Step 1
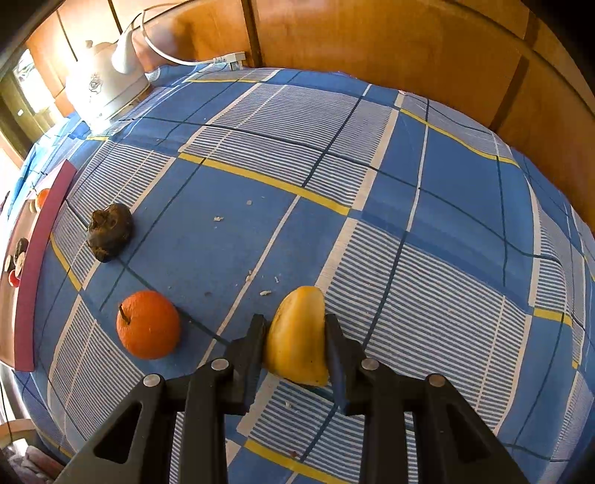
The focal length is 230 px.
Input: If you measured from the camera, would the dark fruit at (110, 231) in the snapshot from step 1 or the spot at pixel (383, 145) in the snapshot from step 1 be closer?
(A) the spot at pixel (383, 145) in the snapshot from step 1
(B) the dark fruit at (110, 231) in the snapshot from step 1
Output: B
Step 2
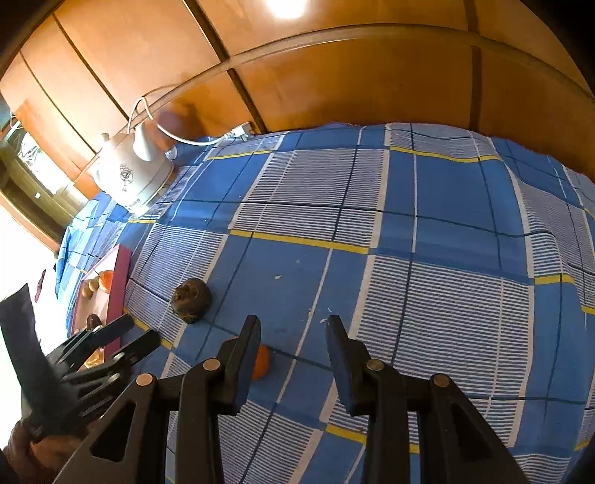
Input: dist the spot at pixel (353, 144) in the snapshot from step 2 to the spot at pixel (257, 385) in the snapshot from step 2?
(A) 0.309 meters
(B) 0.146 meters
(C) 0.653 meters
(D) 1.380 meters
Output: A
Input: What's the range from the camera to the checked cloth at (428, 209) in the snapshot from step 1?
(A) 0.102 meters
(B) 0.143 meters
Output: B
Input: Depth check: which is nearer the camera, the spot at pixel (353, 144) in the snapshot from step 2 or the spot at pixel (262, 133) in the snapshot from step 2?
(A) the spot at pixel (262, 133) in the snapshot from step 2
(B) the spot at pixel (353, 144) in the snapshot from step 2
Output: B
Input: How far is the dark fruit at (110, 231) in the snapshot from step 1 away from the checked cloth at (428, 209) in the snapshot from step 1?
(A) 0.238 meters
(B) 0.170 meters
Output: A
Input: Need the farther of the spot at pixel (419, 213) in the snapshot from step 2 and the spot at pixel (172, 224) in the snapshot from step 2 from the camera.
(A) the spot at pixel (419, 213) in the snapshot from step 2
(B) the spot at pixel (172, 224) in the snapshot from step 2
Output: B
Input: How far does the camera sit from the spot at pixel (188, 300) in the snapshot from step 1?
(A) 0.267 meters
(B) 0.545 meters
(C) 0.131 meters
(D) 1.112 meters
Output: C
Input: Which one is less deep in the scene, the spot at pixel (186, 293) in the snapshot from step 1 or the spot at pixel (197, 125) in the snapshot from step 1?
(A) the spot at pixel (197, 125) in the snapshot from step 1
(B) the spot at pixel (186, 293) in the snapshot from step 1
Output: B
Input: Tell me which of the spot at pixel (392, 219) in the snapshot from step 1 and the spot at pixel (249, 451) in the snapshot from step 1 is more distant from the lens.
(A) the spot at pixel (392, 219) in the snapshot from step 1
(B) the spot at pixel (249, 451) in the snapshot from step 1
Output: A
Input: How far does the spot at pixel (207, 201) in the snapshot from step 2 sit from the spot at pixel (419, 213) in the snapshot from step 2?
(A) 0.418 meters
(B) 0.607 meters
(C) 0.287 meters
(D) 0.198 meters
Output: C
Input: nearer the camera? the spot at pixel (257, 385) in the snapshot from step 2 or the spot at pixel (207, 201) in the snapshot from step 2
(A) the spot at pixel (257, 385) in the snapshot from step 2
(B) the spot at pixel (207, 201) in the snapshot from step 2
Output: A
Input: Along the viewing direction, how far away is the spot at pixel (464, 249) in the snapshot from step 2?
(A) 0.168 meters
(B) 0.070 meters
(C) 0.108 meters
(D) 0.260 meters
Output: A
